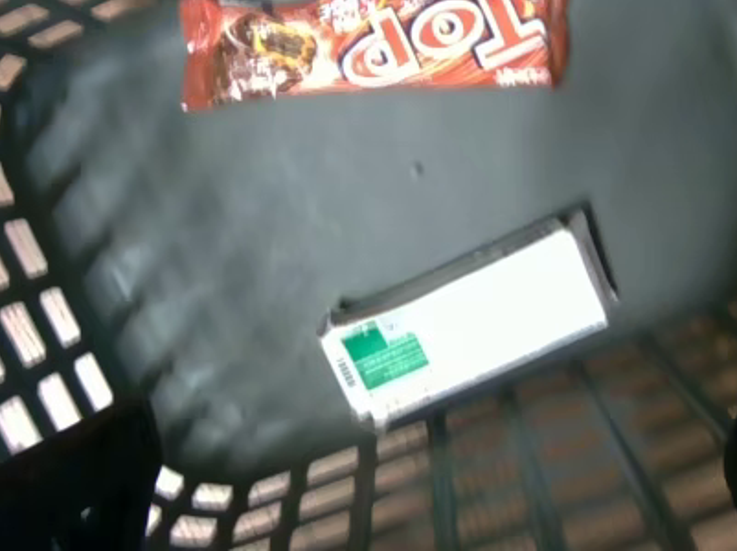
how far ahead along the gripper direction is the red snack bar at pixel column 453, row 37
About 8.4 in, forward only.

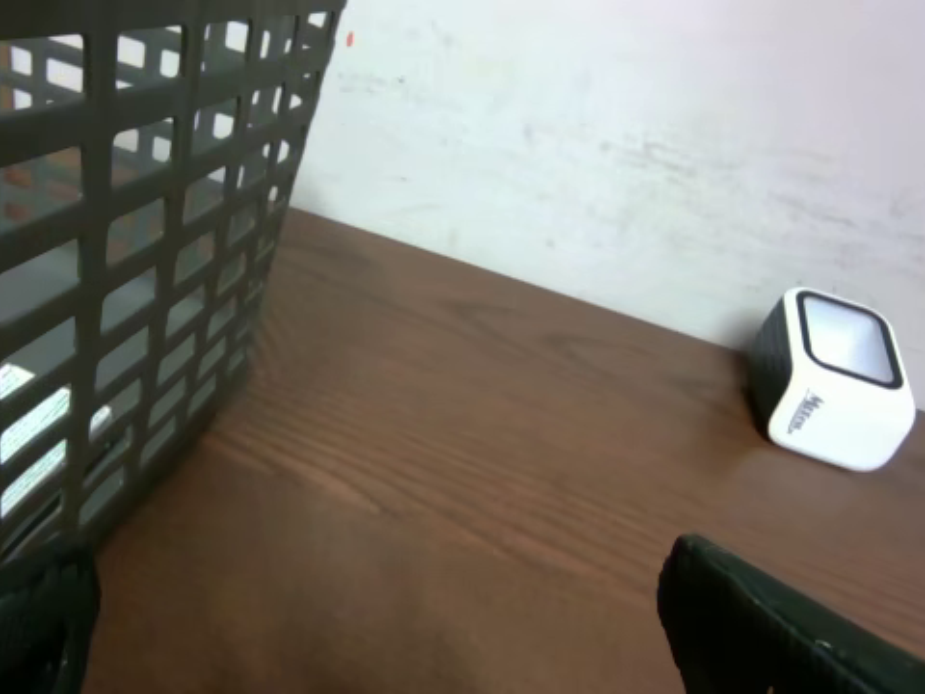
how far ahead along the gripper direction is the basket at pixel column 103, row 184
About 3.4 in, forward only.

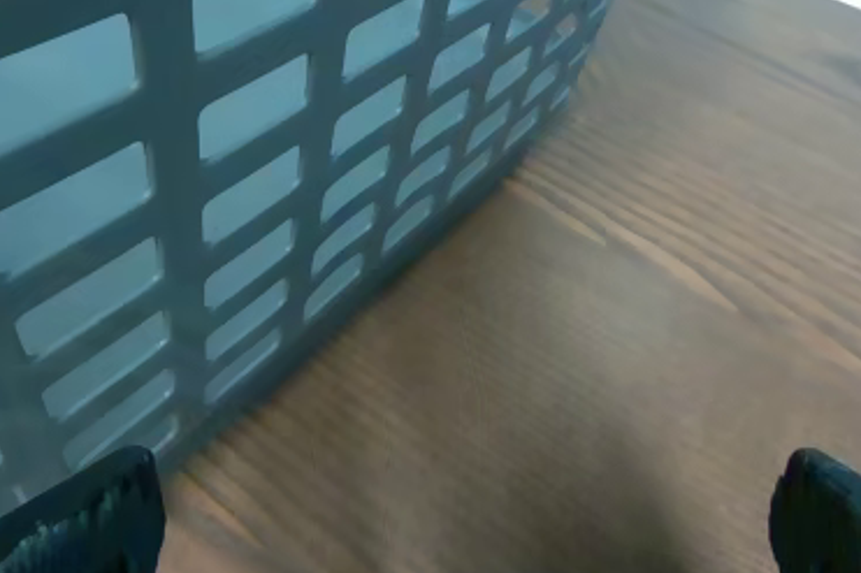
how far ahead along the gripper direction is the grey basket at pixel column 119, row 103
About 1.3 in, forward only.

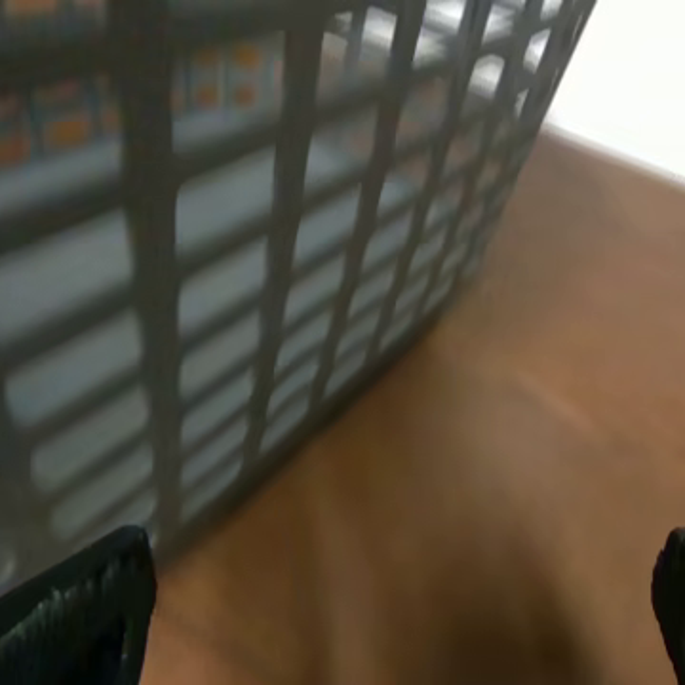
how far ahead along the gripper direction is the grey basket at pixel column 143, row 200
About 1.4 in, forward only.

